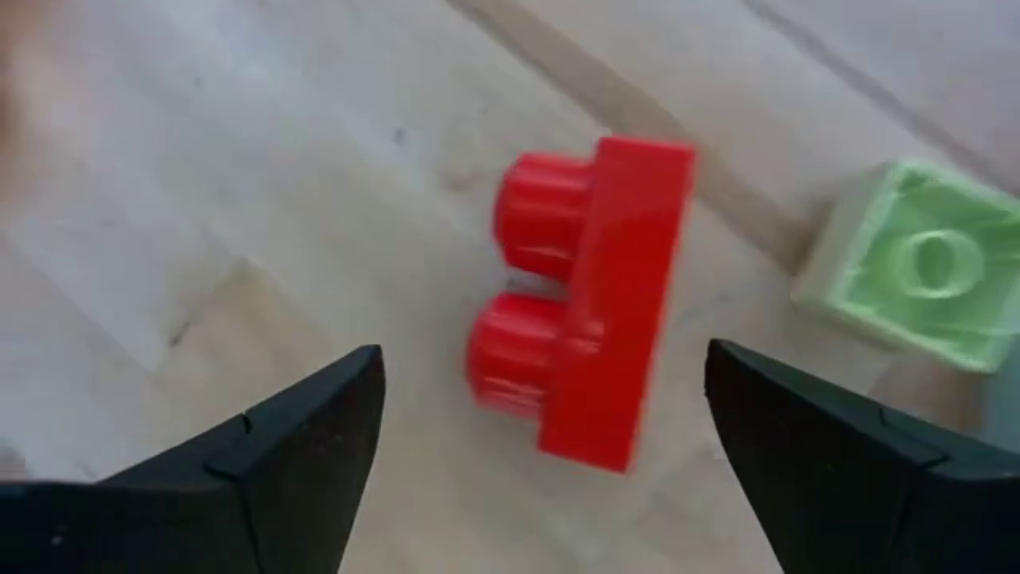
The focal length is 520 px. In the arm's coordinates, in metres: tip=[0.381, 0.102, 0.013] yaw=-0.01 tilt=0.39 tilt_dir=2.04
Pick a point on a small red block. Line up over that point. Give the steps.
Small red block: at (590, 326)
Where the gripper would land: (557, 371)
Gap right in the image ≈ 0.007 m
Gap up in the image ≈ 0.010 m
Image right, in the arm's axes = (cos(yaw), sin(yaw)) = (cos(-0.01), sin(-0.01)) = (1.000, -0.010)
Image up, in the arm's axes = (-sin(yaw), cos(yaw)) = (0.010, 1.000)
Move = gap right · image right + gap up · image up = 0.007 · (1.000, -0.010) + 0.010 · (0.010, 1.000) = (0.007, 0.010) m
Goal = tip + move = (0.381, 0.102) + (0.007, 0.010) = (0.388, 0.112) m
Distance to move = √(0.007² + 0.010²) = 0.012 m
Lined up to begin with (within 0.02 m)? 0.012 < 0.02, so yes
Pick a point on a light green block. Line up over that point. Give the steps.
Light green block: at (915, 262)
Where the gripper would land: (557, 371)
Gap right in the image ≈ 0.070 m
Gap up in the image ≈ 0.023 m
Image right, in the arm's axes = (cos(yaw), sin(yaw)) = (cos(-0.01), sin(-0.01)) = (1.000, -0.010)
Image up, in the arm's axes = (-sin(yaw), cos(yaw)) = (0.010, 1.000)
Move = gap right · image right + gap up · image up = 0.070 · (1.000, -0.010) + 0.023 · (0.010, 1.000) = (0.070, 0.022) m
Goal = tip + move = (0.381, 0.102) + (0.070, 0.022) = (0.451, 0.124) m
Distance to move = √(0.070² + 0.022²) = 0.073 m
Lined up to begin with (within 0.02 m)? 0.073 ≥ 0.02, so no
